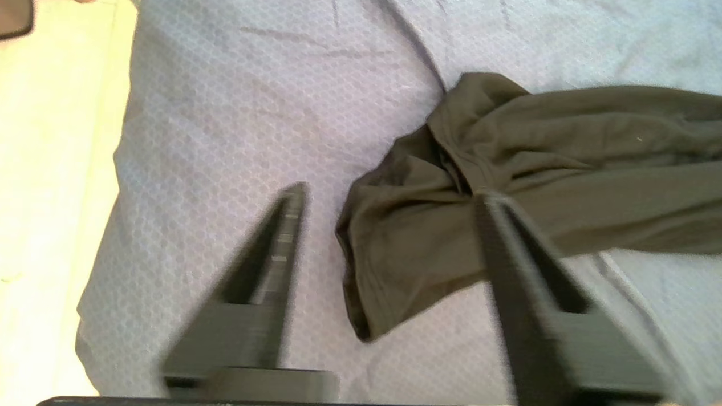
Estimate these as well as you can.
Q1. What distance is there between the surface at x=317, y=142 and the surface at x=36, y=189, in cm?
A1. Roughly 72.3 cm in a straight line.

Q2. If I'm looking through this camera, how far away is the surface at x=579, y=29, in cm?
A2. 37.0 cm or so.

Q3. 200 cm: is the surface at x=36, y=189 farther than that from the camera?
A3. no

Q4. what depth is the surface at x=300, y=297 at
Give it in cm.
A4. That's 26.4 cm.

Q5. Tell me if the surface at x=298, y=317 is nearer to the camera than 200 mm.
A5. no

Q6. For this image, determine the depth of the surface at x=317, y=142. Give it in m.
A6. Somewhere near 0.271 m.

